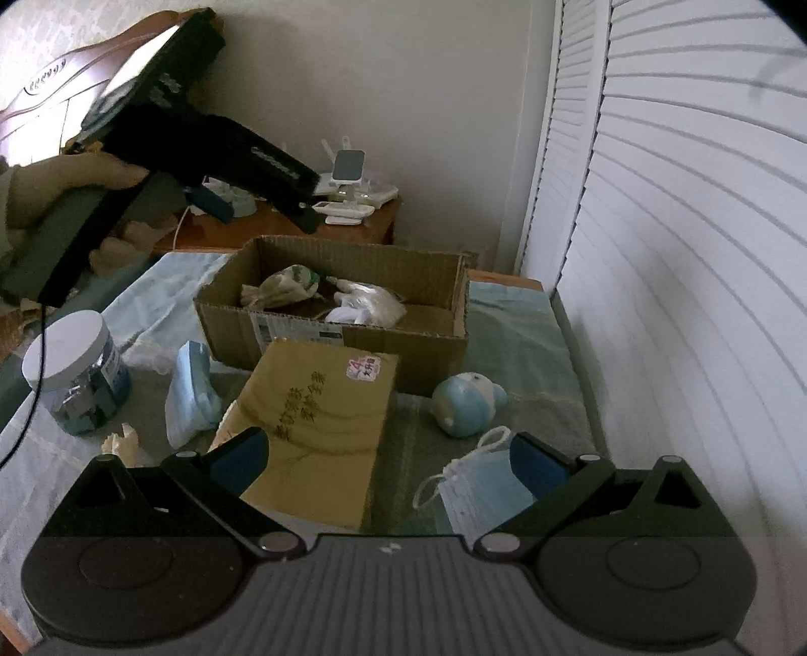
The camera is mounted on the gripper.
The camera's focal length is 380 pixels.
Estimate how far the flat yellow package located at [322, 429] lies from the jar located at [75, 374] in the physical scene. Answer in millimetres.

About 217mm.

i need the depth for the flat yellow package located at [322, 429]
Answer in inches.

About 8.0in.

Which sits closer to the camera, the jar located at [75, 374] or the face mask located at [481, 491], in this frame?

The face mask.

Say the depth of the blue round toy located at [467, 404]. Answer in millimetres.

About 251mm.

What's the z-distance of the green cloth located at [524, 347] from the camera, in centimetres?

About 35.4cm.

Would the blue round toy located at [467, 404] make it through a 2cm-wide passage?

No.

